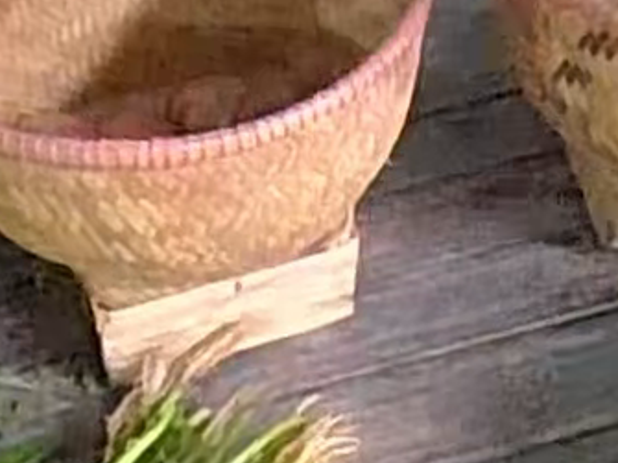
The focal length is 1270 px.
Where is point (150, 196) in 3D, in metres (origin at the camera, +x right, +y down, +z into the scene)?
(-0.067, -0.015, 0.551)

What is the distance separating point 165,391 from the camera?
2.273ft

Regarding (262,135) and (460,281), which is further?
(460,281)

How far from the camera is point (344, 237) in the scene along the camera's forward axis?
69.4cm

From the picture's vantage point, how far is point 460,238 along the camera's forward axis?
77.3 cm

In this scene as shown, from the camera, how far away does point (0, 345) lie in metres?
0.748

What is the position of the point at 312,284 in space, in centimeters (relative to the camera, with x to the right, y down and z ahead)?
(0.2, 3.0, 71.3)

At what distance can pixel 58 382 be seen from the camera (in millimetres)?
733

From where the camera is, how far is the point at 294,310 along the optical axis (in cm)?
71.8

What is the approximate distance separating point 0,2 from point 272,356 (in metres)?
0.251

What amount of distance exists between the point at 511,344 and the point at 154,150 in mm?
259

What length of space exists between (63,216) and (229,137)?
0.086 meters

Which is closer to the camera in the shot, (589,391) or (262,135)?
(262,135)

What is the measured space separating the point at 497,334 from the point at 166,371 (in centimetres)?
18.0

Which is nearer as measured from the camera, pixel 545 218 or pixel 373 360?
pixel 373 360

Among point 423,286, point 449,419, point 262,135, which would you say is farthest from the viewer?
point 423,286

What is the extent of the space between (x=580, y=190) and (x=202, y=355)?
25.7 cm

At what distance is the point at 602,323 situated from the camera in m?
0.699

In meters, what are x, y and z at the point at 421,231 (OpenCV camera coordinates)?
(0.069, 0.000, 0.782)

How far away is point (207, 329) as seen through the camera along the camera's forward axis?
0.703m

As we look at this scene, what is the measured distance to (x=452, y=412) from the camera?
2.185 ft

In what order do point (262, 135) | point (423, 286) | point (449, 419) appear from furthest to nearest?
point (423, 286) > point (449, 419) > point (262, 135)

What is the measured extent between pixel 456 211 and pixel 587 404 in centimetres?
17.6
